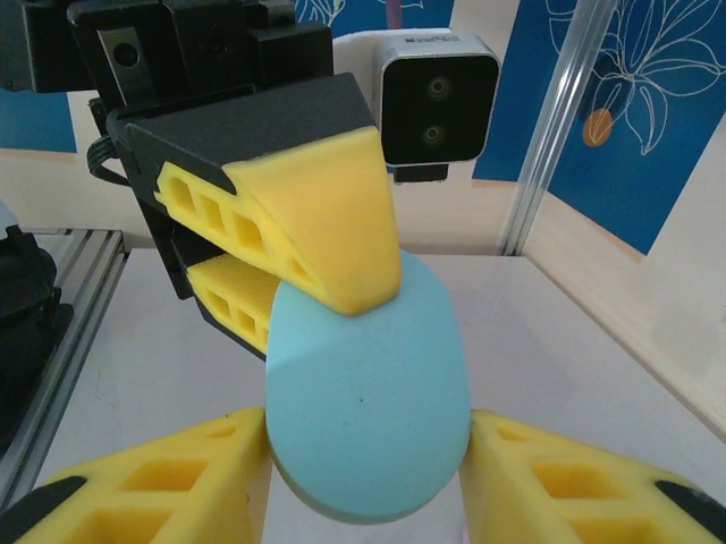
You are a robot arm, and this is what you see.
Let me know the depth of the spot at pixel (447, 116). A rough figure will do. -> 158 mm
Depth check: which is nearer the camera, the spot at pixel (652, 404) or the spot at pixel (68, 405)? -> The spot at pixel (68, 405)
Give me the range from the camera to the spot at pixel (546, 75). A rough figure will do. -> 746 mm
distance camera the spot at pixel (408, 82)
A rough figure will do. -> 148 mm
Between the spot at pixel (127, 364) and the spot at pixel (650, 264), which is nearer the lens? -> The spot at pixel (127, 364)
